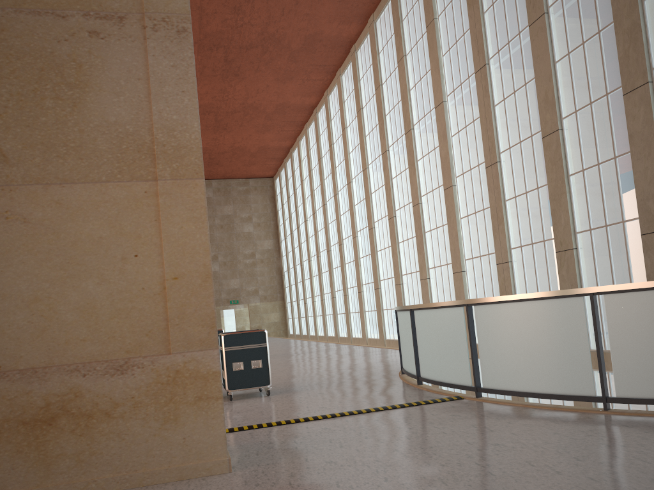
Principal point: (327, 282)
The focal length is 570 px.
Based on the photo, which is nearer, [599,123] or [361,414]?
[361,414]

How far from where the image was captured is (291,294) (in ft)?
189

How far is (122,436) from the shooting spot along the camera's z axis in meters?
6.40

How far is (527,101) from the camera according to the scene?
17911 millimetres

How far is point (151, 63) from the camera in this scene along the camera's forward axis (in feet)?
22.4

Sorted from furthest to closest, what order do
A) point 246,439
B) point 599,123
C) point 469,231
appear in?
point 469,231 → point 599,123 → point 246,439

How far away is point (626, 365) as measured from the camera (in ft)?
25.4

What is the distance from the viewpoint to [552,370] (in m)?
8.58

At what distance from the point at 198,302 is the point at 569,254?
42.4 ft

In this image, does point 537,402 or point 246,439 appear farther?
point 537,402

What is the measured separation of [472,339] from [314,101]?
1362 inches

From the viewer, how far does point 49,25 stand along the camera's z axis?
259 inches

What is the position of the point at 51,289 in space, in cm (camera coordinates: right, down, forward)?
(-311, 8, 637)

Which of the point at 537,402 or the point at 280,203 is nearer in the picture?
the point at 537,402

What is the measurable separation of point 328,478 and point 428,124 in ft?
70.1

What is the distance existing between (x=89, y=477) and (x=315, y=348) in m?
23.8

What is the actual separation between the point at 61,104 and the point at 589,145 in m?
13.7

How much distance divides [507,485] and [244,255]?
5692cm

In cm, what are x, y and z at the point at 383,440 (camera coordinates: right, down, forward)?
(75, 211, 752)

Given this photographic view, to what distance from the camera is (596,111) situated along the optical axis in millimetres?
15104

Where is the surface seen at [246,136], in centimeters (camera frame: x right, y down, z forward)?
(-677, -1228, 4776)

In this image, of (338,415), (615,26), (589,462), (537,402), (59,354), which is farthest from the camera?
(537,402)

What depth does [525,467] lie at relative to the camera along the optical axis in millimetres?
5725
